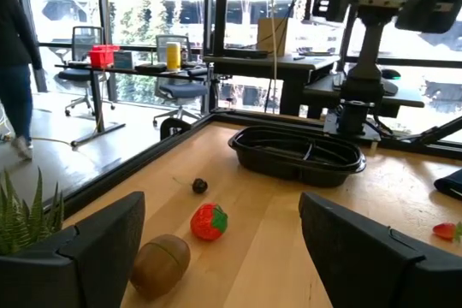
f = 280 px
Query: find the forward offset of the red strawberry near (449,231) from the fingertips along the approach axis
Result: approx. 21.3 centimetres
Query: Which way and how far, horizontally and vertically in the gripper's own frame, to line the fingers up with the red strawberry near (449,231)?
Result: right 32.2 centimetres, then down 16.2 centimetres
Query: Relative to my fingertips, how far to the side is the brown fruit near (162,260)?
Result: left 4.4 centimetres
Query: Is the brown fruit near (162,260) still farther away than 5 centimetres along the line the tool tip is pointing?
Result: yes
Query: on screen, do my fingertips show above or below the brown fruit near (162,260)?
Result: above
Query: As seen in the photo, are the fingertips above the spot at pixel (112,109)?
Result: no
